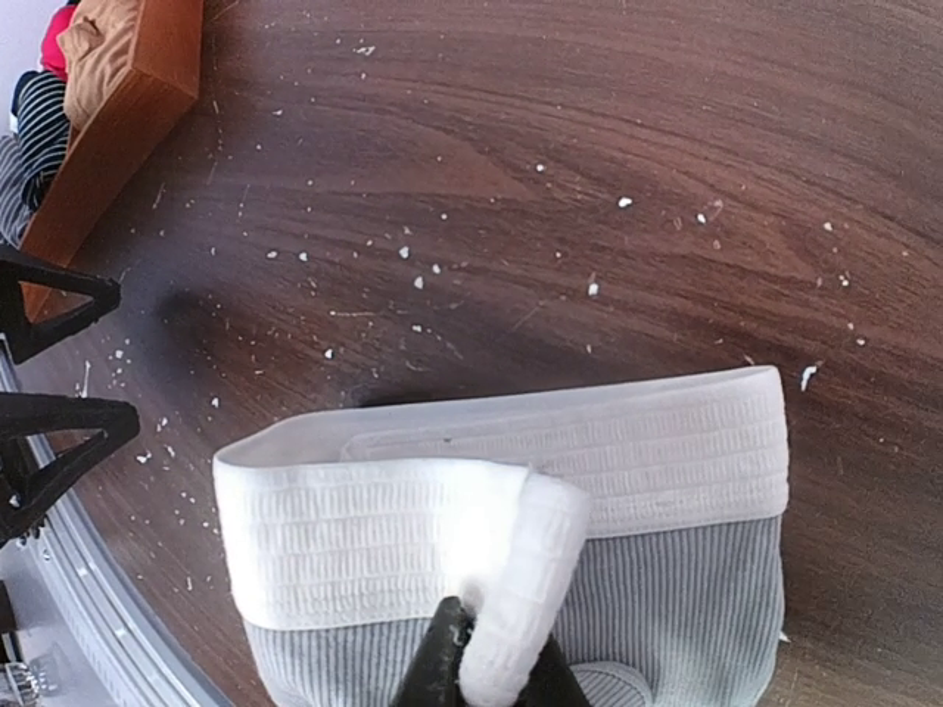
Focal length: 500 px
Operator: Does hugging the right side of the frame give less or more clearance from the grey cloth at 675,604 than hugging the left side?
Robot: less
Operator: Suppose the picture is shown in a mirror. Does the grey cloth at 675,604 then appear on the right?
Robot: no
